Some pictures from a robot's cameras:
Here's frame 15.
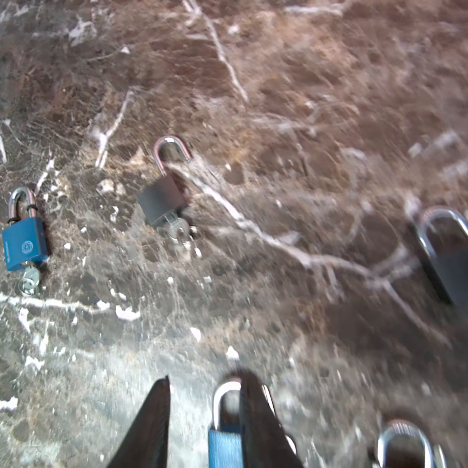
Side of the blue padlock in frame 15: left.
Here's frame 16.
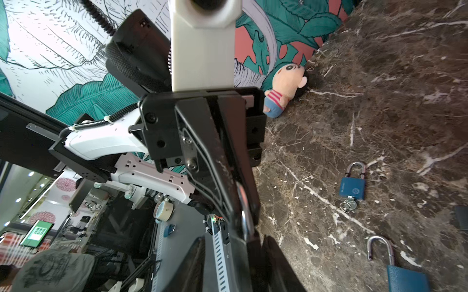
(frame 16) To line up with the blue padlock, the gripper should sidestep right.
